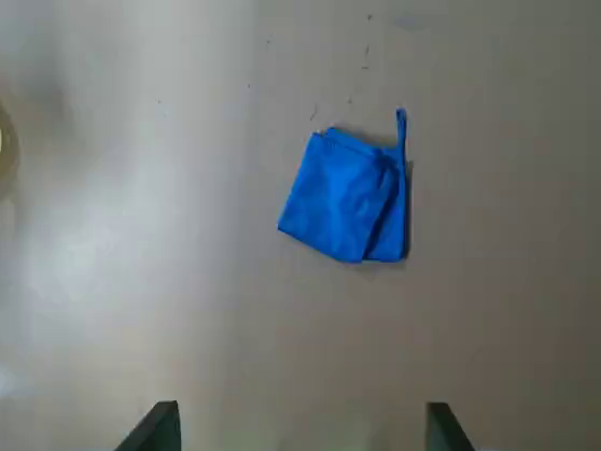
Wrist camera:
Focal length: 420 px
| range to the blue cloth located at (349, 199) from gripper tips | 39 centimeters. |
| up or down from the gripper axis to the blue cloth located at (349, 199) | Up. |
